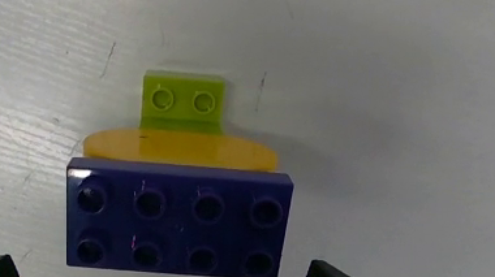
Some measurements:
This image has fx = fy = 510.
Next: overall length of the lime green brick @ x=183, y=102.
Tip to tip, the lime green brick @ x=183, y=102 measures about 3.1 cm.
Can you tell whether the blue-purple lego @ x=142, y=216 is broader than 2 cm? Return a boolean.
true
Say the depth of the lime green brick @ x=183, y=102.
From the lens, the lime green brick @ x=183, y=102 is about 20.1 cm away.
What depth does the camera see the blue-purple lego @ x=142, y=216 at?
The distance between the lens and the blue-purple lego @ x=142, y=216 is 14.0 cm.
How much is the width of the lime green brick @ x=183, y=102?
Side to side, the width of the lime green brick @ x=183, y=102 is about 2.2 cm.
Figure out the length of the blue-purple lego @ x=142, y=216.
In the real world, the longest dimension of the blue-purple lego @ x=142, y=216 is about 6.1 cm.
